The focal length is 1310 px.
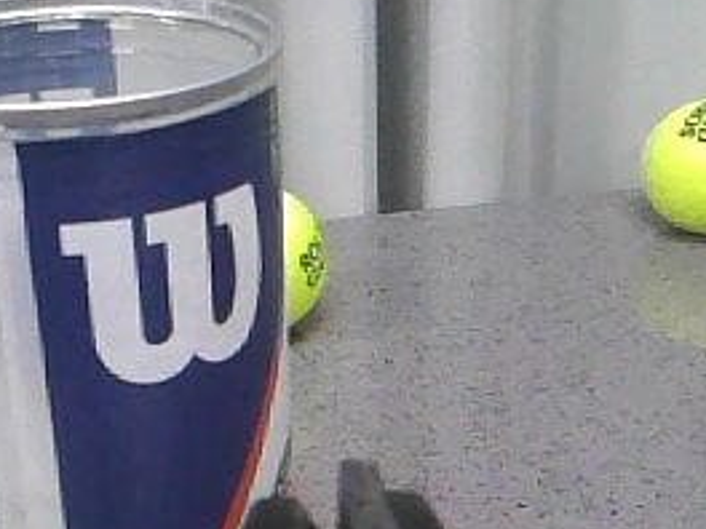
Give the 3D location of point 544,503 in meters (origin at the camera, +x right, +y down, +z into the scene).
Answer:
(0.067, 0.083, 0.457)

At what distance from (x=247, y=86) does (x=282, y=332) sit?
0.166ft

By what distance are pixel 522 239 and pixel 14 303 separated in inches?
18.92

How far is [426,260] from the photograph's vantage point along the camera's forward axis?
646 millimetres

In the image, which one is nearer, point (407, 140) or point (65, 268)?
point (65, 268)

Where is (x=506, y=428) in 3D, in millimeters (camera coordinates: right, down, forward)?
(59, 63, 501)

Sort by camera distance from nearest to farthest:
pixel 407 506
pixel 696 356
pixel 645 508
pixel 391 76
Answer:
1. pixel 407 506
2. pixel 645 508
3. pixel 696 356
4. pixel 391 76

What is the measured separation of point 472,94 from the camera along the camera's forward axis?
687mm

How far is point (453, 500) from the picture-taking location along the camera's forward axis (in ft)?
1.504

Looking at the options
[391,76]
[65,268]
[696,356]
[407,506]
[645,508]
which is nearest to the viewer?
[407,506]

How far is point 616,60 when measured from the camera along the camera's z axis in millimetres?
720

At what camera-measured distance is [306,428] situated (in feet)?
1.652

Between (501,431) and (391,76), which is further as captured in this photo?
(391,76)

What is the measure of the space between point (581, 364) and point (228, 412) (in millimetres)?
336

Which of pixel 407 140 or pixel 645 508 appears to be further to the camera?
pixel 407 140

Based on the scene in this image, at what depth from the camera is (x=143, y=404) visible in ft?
0.719

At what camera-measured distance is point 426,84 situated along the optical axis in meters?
0.693

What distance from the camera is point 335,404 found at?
52.0cm

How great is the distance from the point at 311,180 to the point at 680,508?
1.006 ft

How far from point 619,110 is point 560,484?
320 millimetres

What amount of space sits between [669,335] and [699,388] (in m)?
0.045

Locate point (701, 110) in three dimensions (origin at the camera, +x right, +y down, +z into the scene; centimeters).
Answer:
(17.0, -7.5, 64.6)

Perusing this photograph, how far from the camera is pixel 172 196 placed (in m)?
0.206
